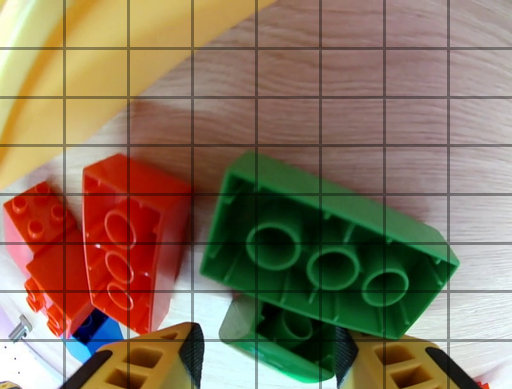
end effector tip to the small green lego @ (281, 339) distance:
15 mm
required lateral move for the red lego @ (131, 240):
Left
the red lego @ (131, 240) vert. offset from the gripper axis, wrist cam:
Up: 39 mm
